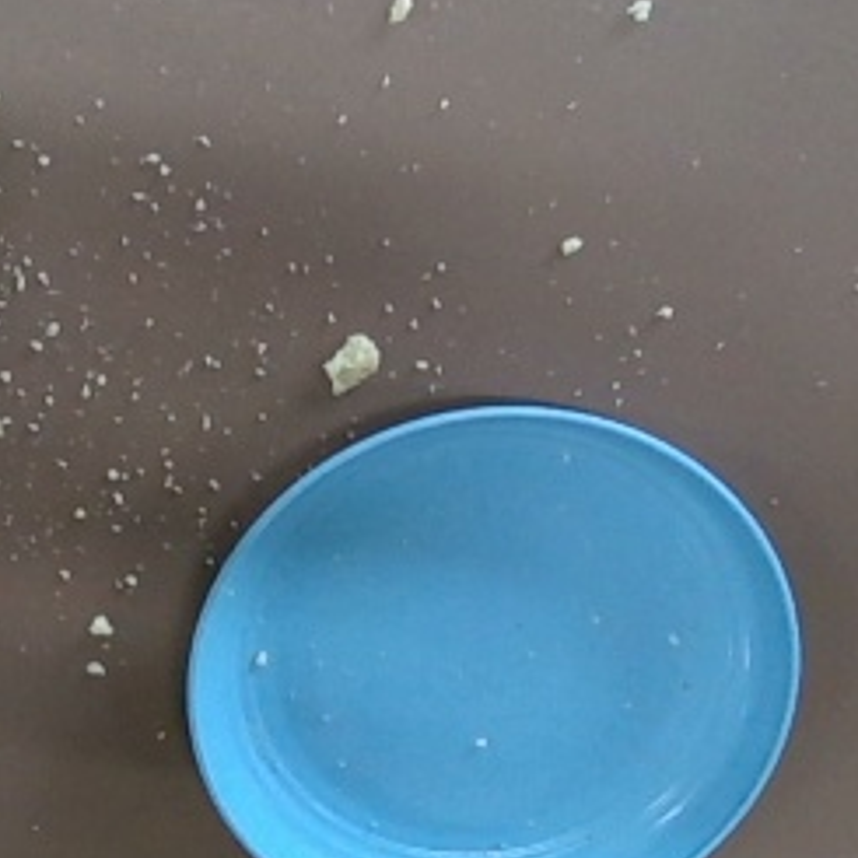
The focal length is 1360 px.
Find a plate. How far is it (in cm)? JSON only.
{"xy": [495, 656], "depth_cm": 45.4}
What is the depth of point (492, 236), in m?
0.41
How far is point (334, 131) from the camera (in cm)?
39.6
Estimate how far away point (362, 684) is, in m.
0.46
